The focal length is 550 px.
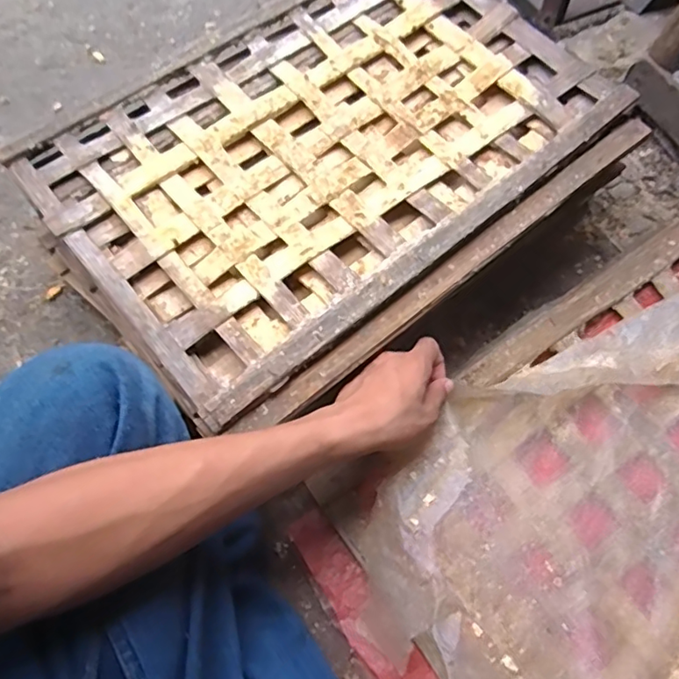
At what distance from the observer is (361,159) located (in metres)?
0.542

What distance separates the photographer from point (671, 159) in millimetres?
725

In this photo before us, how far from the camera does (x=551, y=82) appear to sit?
0.588 m

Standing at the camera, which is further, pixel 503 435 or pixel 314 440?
pixel 503 435

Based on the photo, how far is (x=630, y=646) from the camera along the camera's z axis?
0.463 m

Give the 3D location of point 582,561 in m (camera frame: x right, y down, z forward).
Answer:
(0.209, 0.190, 0.489)

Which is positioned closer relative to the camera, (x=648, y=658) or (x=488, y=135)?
(x=648, y=658)

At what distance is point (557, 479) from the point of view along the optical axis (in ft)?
1.724

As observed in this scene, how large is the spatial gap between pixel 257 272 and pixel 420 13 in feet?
1.244

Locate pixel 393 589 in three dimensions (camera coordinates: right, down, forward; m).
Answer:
(0.043, 0.201, 0.456)

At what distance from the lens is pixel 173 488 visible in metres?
0.330

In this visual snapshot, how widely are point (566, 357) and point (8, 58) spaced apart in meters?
0.856

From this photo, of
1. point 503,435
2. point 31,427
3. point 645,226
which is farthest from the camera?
point 645,226

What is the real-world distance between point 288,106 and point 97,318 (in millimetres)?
320

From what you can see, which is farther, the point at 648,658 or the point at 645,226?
the point at 645,226

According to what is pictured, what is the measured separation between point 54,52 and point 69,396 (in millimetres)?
671

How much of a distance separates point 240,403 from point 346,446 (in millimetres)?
90

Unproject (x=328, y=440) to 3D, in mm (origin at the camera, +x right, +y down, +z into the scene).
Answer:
(-8, 70, 389)

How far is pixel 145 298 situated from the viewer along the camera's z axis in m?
0.479

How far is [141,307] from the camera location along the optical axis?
0.464 m

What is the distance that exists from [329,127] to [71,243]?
0.898 ft

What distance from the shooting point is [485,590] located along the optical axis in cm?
43.9

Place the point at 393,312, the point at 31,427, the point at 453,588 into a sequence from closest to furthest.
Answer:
the point at 31,427
the point at 453,588
the point at 393,312
